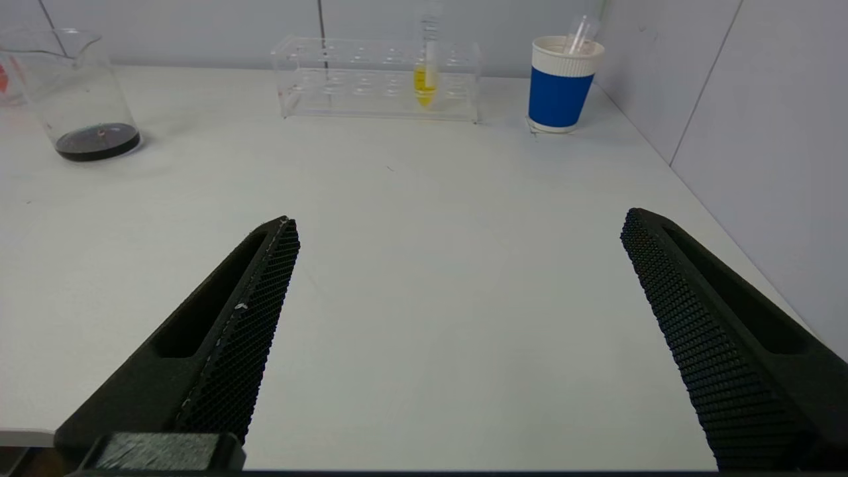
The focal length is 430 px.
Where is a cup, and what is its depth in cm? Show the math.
Position in the image: (564, 71)
Edges: (562, 132), (568, 53)
Size in pixels = sqrt((568 - 562)^2 + (132 - 53)^2) = 79 px
Real size: about 8.8 cm
Distance = focal length * real size / size in pixels = 430 * 8.8 / 79 = 47.9 cm
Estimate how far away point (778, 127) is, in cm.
31.2
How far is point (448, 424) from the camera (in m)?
0.226
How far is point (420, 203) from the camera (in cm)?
38.4
